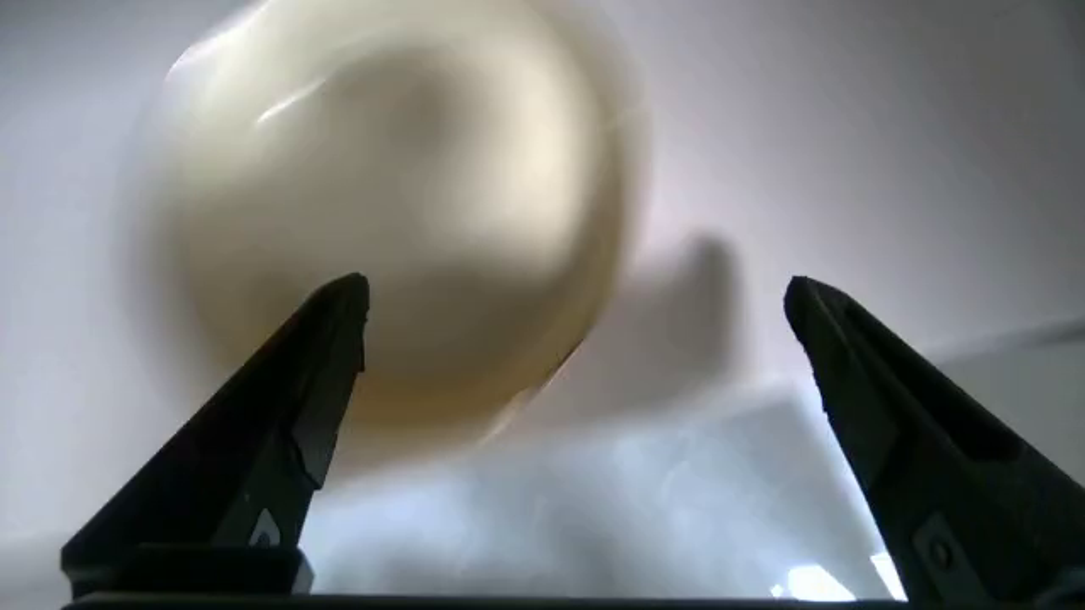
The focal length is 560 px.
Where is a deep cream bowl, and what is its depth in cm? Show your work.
Location: (443, 134)
Edges: (173, 221), (624, 221)
Span in pixels = 624 - 173 = 451 px
Actual span: about 15.3 cm
Depth = focal length * actual span / span in pixels = 560 * 15.3 / 451 = 19.0 cm
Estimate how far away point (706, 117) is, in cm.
16.4
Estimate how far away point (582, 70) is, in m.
0.177
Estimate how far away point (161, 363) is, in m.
0.186
